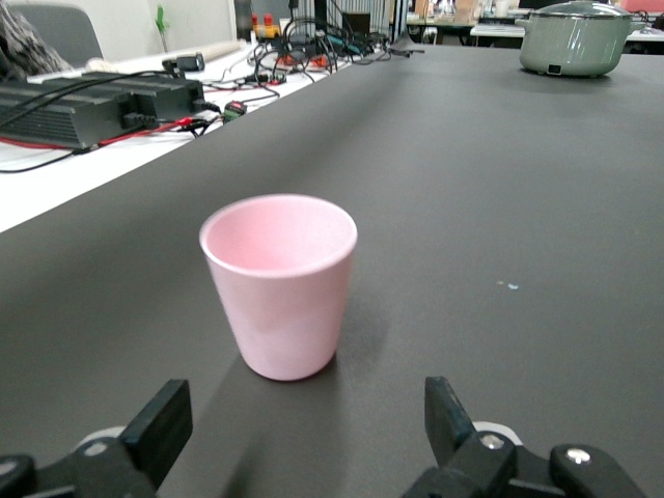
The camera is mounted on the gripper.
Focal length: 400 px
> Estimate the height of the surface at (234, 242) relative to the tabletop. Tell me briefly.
It's 6.8 centimeters up.
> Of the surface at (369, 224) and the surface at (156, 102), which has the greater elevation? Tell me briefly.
It's the surface at (156, 102).
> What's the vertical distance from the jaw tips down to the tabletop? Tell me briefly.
The drop is 3.9 centimeters.
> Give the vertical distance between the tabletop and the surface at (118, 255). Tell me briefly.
Its height is 0.0 centimeters.
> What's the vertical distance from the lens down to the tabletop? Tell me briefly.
The camera is at 18.1 centimeters.
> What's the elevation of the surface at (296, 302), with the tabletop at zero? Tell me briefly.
Its height is 6.4 centimeters.
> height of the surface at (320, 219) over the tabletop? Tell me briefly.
Its height is 7.4 centimeters.
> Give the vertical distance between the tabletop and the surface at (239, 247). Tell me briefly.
Its height is 6.3 centimeters.
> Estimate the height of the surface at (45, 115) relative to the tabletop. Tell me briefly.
It's 4.3 centimeters up.
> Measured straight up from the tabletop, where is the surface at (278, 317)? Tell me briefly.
Its height is 5.4 centimeters.
